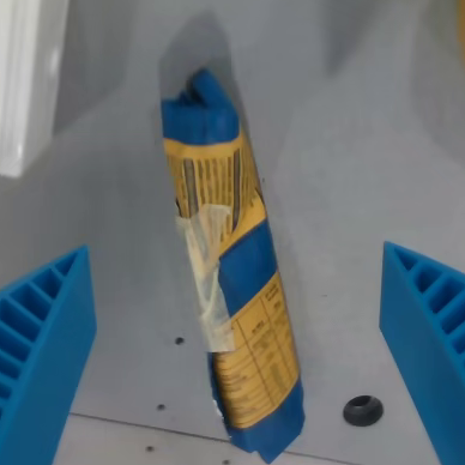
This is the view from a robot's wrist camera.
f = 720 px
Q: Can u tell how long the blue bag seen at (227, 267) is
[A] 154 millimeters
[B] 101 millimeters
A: A
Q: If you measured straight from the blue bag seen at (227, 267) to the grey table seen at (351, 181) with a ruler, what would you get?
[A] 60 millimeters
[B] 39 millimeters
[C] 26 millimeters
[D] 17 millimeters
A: A
